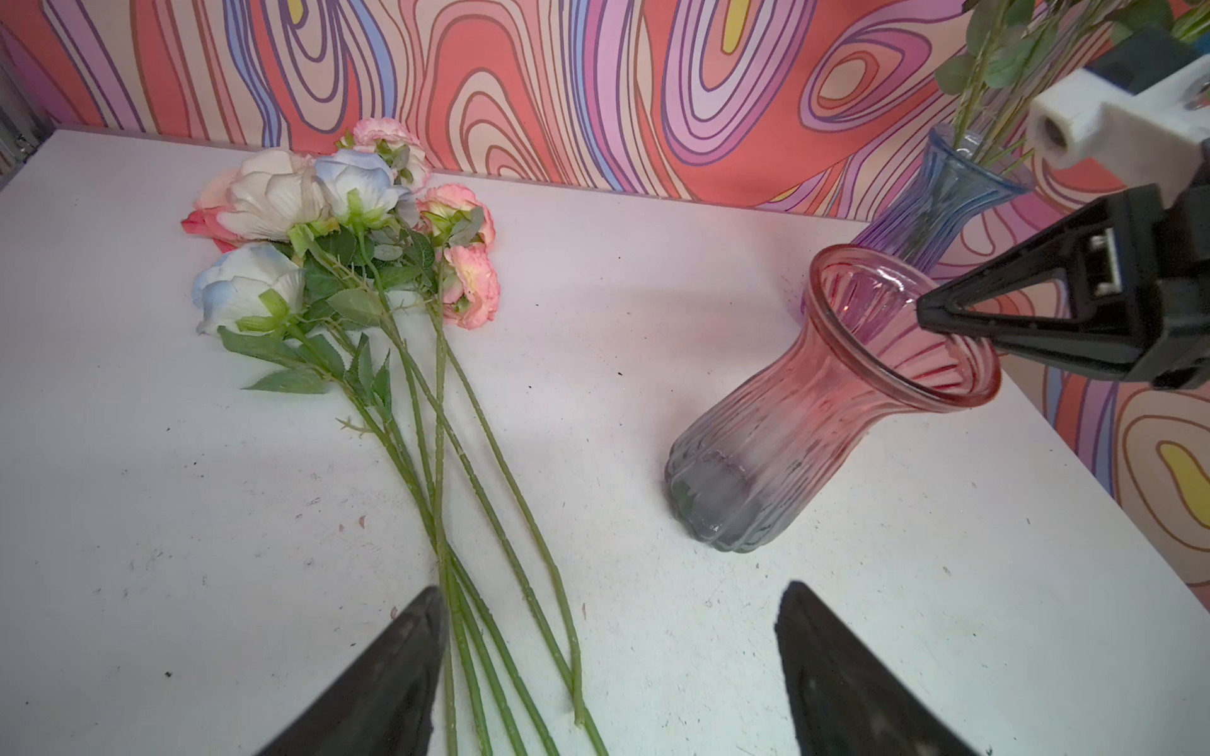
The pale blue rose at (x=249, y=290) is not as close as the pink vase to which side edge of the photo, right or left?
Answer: Right.
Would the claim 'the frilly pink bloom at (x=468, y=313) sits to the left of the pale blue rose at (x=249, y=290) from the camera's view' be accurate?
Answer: No.
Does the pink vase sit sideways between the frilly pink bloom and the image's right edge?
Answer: Yes.
